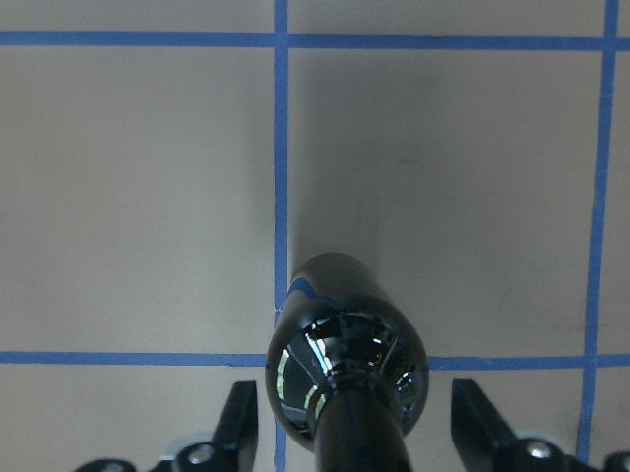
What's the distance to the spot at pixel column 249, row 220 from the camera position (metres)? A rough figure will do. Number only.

0.34

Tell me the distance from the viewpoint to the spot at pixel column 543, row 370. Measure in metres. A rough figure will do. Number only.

0.36

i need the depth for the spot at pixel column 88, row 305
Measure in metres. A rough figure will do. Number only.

0.35

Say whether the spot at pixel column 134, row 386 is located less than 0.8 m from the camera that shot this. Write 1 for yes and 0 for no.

1

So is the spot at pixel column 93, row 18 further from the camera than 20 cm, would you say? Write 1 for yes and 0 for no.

1

